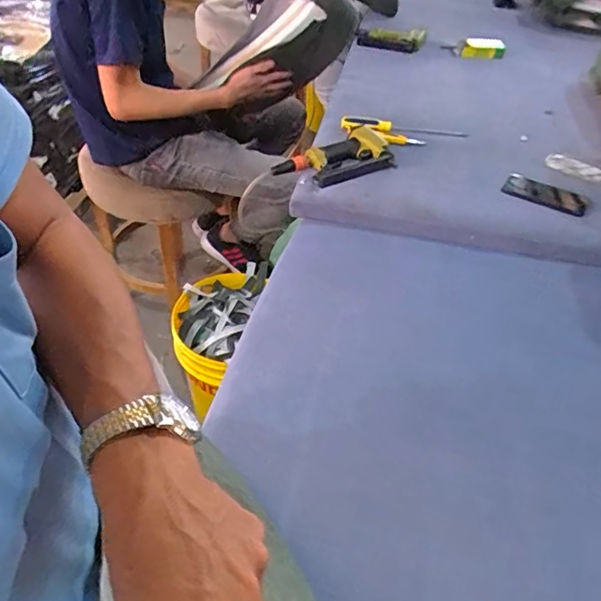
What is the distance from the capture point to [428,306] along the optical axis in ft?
2.882

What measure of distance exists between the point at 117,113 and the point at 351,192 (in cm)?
59.5

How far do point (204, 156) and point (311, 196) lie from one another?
1.391 ft

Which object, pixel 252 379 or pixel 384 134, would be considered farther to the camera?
pixel 384 134

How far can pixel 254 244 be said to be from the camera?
5.163 feet

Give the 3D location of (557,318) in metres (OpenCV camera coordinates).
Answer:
(0.418, 0.030, 0.833)

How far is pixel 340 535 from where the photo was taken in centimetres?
55.7

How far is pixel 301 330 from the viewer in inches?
30.59

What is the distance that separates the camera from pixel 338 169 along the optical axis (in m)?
1.038

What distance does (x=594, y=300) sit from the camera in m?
0.853

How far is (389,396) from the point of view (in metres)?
0.706

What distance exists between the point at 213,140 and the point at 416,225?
0.645m

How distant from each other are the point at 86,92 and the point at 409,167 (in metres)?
0.752

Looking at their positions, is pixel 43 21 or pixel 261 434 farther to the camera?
pixel 43 21

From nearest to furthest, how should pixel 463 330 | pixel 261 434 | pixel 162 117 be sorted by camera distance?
pixel 261 434
pixel 463 330
pixel 162 117

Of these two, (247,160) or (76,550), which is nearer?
(76,550)

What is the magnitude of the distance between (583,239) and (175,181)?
3.084ft

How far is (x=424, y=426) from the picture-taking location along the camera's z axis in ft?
2.207

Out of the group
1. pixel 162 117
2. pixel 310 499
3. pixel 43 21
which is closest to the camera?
pixel 310 499

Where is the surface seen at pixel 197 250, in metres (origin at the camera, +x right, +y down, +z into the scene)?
(-0.410, -0.200, 2.038)

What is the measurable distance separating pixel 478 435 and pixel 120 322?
50.1 centimetres

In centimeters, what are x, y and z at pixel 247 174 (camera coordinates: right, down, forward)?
(-13.4, -31.7, 129.7)

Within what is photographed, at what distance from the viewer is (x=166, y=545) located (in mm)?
253
